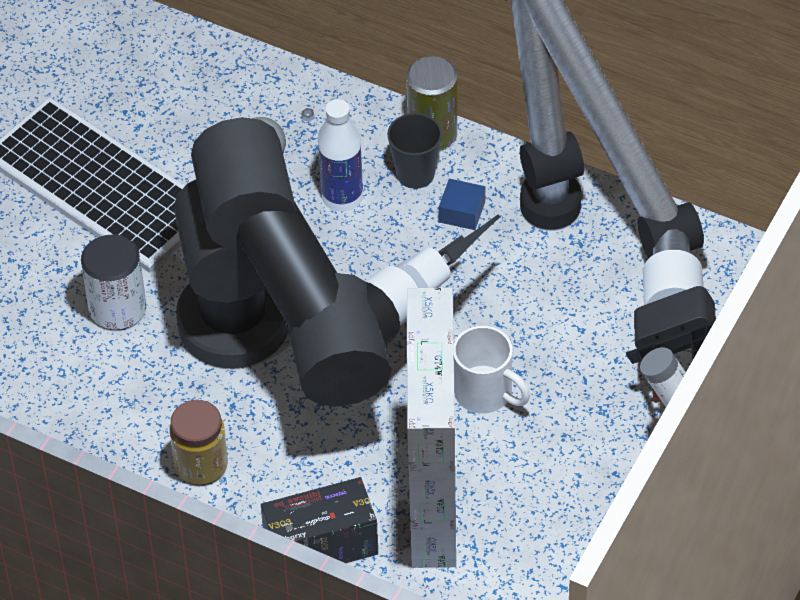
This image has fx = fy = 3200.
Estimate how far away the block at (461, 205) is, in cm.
419.6
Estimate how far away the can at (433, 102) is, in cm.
418.0
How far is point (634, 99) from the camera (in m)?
5.143
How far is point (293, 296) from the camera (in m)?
3.804
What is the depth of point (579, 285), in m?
4.096
